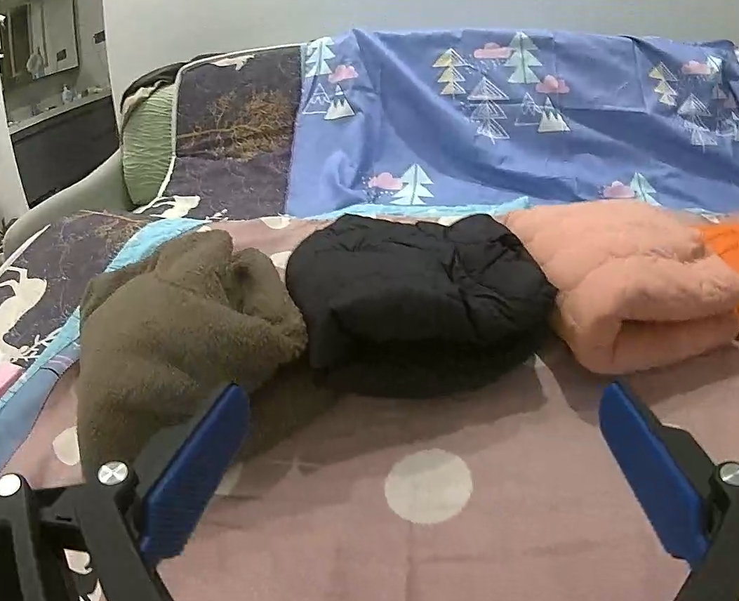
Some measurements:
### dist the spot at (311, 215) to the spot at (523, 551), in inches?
The actual distance between the spot at (311, 215) and the spot at (523, 551) is close to 34.6 inches.

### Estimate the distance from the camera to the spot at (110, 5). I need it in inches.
The distance from the camera to the spot at (110, 5) is 51.3 inches.

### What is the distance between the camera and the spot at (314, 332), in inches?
In this image, the depth of the spot at (314, 332) is roughly 13.9 inches.

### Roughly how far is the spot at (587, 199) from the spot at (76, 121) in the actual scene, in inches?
The distance from the spot at (587, 199) to the spot at (76, 121) is 132.9 inches.

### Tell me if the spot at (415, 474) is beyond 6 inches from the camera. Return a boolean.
true

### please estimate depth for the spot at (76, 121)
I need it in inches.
The range from the camera to the spot at (76, 121) is 99.9 inches.

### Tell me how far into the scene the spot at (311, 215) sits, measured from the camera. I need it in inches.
The spot at (311, 215) appears at a camera distance of 40.0 inches.

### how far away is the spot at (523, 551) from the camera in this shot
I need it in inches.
The spot at (523, 551) is at a depth of 10.4 inches.

